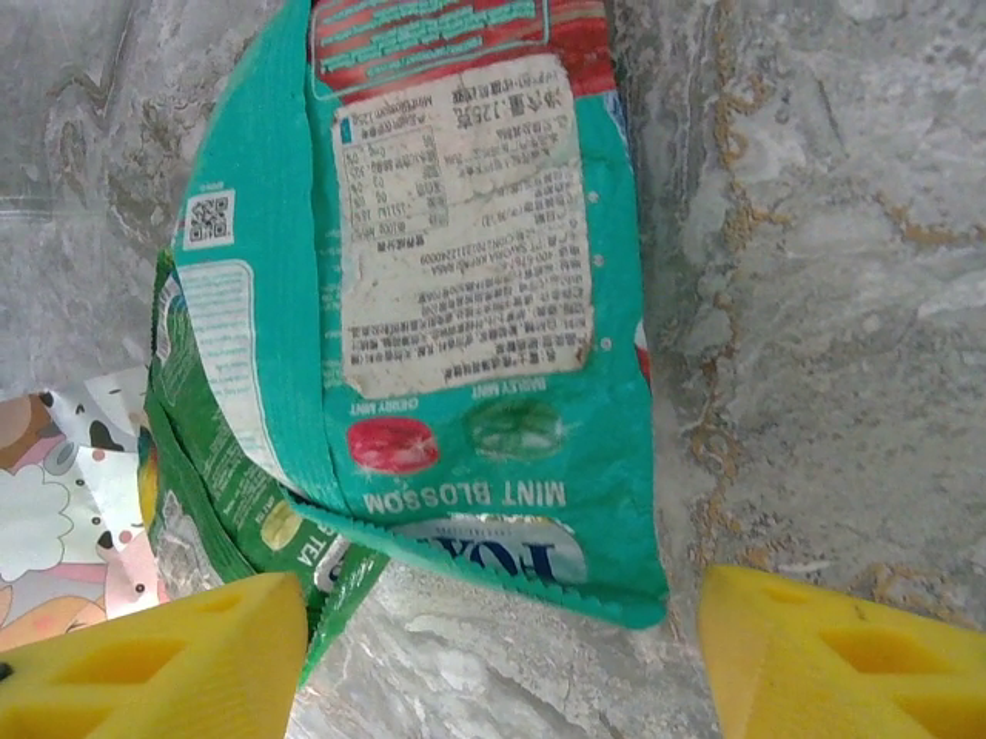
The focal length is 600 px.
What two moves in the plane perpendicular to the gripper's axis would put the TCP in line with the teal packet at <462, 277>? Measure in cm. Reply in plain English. The in-plane displacement from the gripper axis to the teal packet at <462, 277> amounts to 0.7 cm left and 4.0 cm up.
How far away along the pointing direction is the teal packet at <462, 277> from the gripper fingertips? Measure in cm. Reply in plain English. Counting only the direction the gripper points, the teal packet at <462, 277> is ahead of the jaw tips by 3.8 cm.
